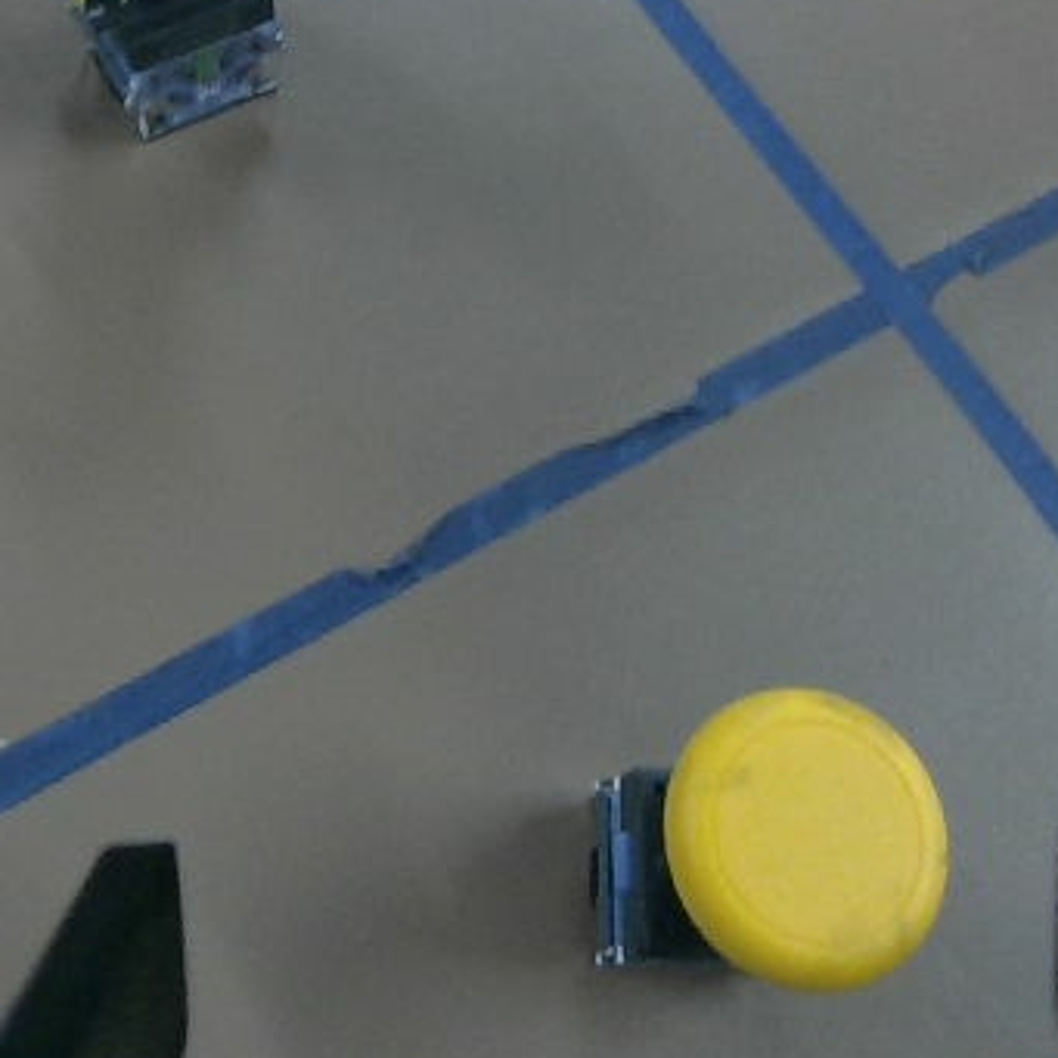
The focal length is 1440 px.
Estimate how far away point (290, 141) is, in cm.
31.5
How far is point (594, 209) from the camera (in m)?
0.32
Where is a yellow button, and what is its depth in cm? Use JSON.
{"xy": [802, 817], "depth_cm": 19.0}
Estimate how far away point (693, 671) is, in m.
0.28
